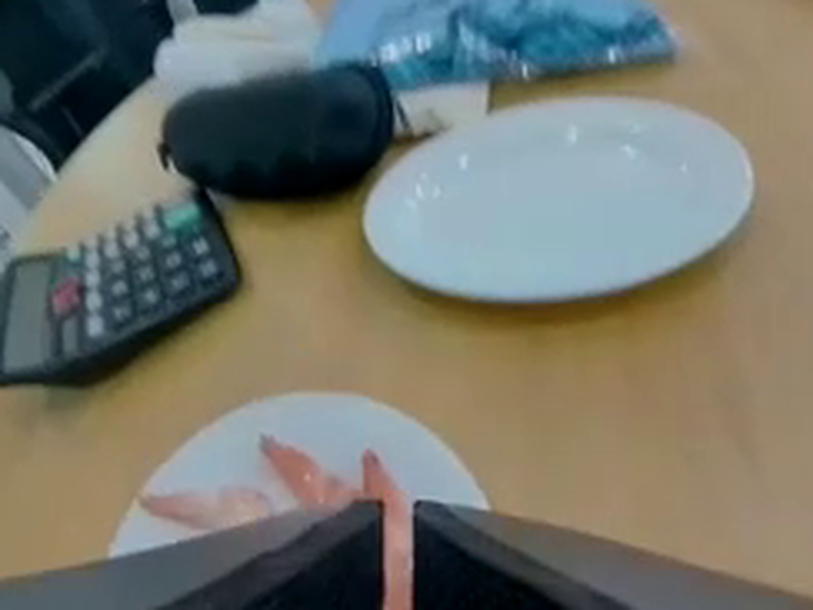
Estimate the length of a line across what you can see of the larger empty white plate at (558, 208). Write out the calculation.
True size: about 17.8 cm
Edge pixels: (363, 230), (756, 174)
Size in the image = sqrt((756 - 363)^2 + (230 - 174)^2) = 397 px
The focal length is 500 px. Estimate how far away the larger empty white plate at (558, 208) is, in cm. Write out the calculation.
Distance = focal length * true size / size in the image = 500 * 17.8 / 397 = 22.4 cm
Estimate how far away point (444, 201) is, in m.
0.24
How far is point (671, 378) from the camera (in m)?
0.16
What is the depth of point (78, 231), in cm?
37.0
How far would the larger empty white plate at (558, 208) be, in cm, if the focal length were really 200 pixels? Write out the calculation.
Distance = focal length * true size / size in the image = 200 * 17.8 / 397 = 9.0 cm
